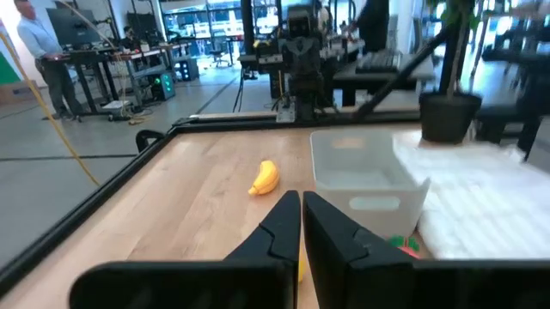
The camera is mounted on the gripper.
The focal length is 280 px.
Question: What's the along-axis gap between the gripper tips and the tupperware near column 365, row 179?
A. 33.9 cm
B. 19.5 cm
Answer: A.

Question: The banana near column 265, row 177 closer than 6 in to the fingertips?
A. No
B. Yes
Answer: A.

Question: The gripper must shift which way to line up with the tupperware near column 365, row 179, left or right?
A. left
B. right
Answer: B.

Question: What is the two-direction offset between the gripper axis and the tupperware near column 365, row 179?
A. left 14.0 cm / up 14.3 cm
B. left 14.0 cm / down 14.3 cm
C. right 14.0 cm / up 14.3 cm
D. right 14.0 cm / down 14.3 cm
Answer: D.

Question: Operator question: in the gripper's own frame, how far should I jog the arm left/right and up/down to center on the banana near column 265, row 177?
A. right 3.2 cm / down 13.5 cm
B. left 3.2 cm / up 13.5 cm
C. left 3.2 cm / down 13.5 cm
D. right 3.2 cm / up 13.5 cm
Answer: C.

